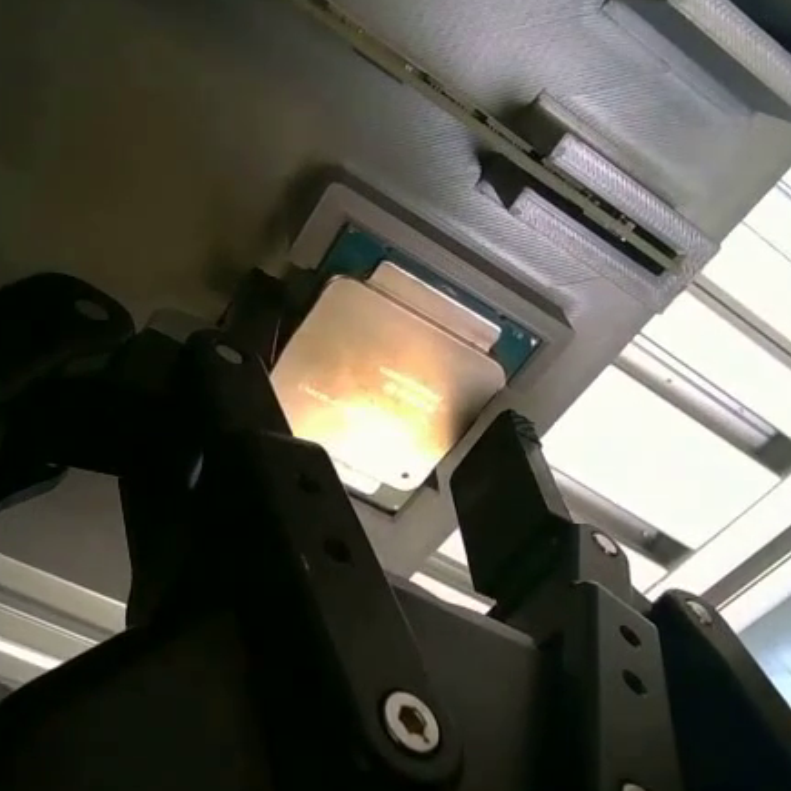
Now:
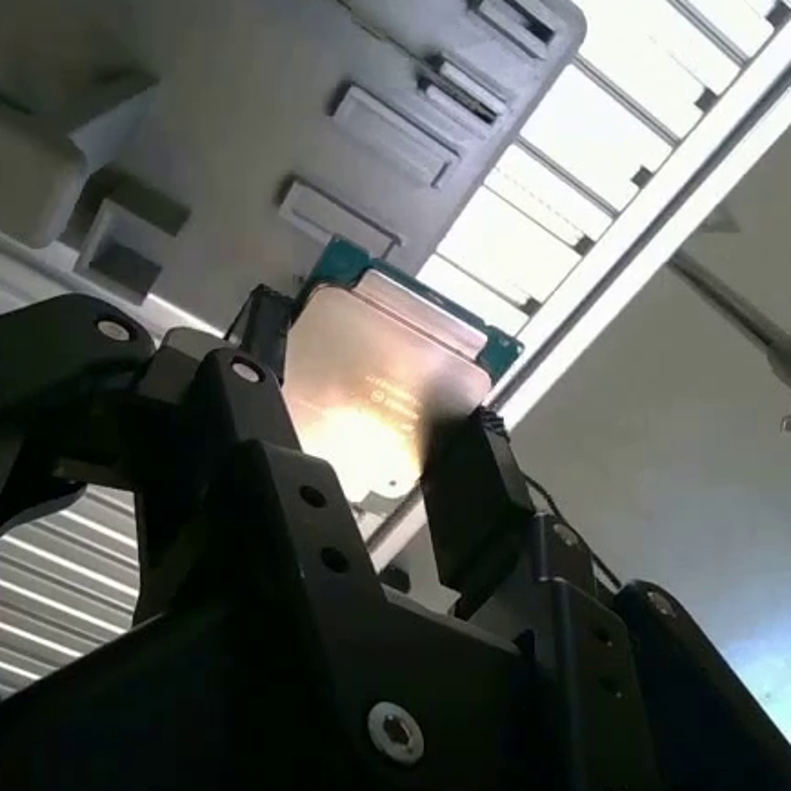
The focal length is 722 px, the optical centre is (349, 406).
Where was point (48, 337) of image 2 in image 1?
on the gripper
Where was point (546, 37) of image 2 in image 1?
out of view
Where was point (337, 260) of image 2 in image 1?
moved
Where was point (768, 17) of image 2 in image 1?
out of view
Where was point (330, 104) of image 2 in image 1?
[289, 217]
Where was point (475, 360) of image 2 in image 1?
moved
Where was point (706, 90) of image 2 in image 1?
out of view
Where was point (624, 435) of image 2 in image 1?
hidden
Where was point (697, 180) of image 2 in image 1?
out of view
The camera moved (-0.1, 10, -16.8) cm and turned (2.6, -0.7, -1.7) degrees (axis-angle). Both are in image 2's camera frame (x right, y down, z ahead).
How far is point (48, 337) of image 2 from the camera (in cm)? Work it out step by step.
Same point in image 1: it moves with the camera, so can't triangulate
Depth by eye ~ 9.7 cm
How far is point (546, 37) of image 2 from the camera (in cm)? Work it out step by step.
Same point in image 1: out of view, so can't triangulate
Depth by eye ~ 28.1 cm
